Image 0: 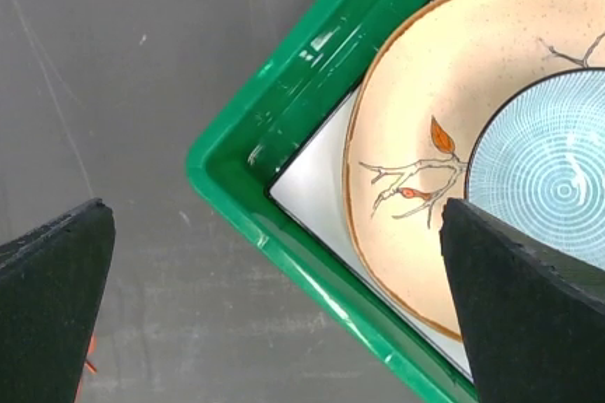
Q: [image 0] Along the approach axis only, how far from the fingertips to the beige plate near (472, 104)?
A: 0.128 metres
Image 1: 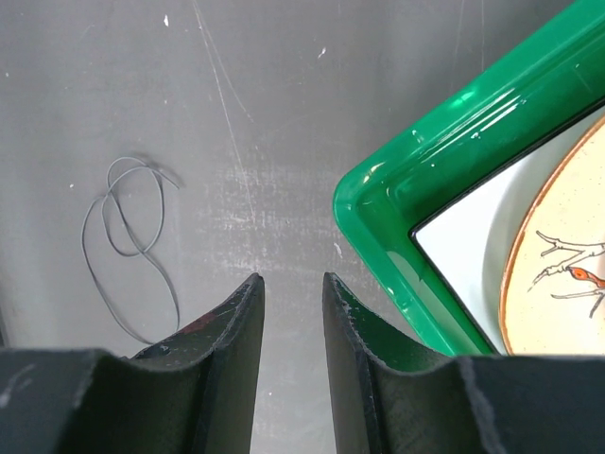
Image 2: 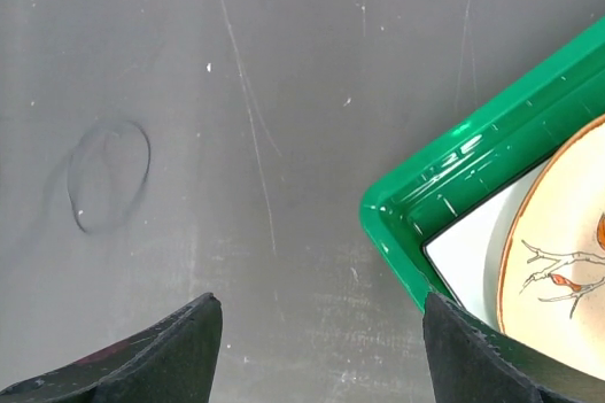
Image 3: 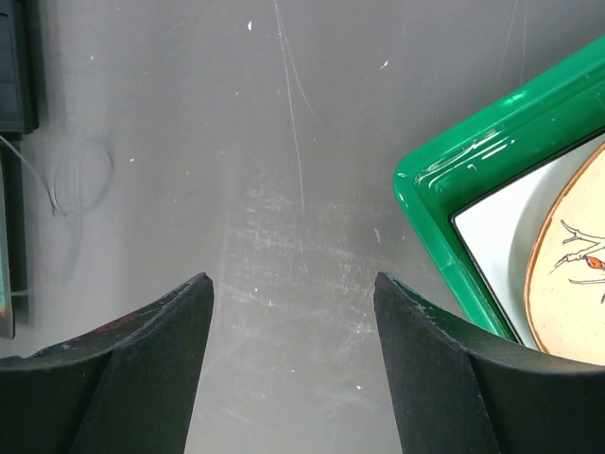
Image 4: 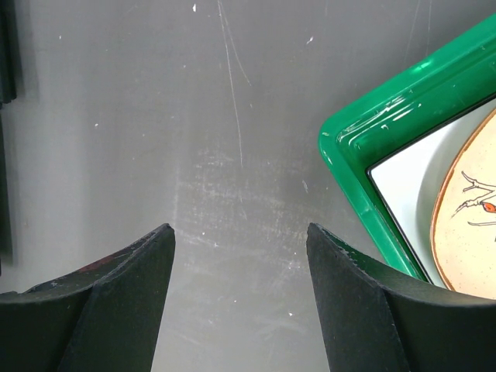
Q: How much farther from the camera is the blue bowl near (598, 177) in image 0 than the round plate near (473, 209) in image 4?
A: 0.056 metres
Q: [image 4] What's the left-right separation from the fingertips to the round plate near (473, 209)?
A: 0.154 metres to the right
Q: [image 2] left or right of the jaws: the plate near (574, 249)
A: right
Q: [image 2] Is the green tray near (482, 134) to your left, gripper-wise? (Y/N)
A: N
